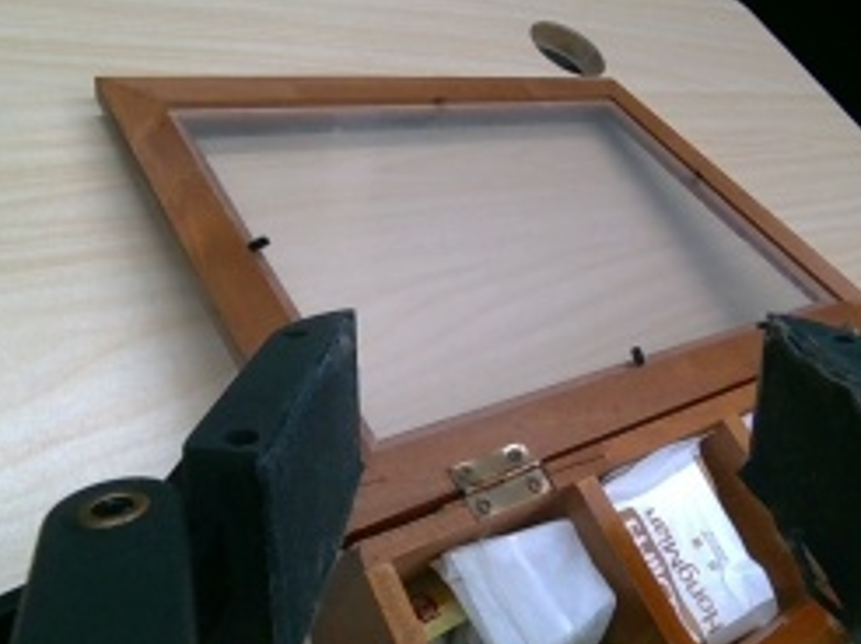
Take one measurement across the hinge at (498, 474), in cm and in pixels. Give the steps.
Physical size ~ 1.4 cm
Edges: (489, 456), (515, 506)
Apparent size = sqrt((515 - 489)**2 + (506 - 456)**2) = 56 px
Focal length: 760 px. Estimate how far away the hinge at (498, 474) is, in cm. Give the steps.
Depth = focal length * physical size / apparent size = 760 * 1.4 / 56 = 19.0 cm
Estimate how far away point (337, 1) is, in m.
0.373
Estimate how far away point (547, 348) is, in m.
0.294
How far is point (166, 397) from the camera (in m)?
0.218
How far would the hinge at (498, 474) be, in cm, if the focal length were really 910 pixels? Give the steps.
Depth = focal length * physical size / apparent size = 910 * 1.4 / 56 = 22.8 cm
